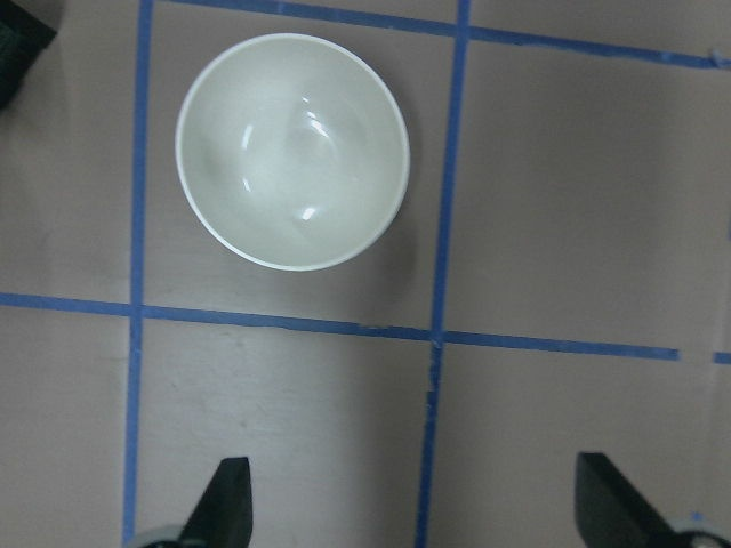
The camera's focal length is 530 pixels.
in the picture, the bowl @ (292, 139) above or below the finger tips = above
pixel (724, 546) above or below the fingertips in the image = below
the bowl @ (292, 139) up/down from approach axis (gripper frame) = up: 13.3 cm
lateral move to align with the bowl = left: 7.2 cm
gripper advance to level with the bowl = 26.2 cm
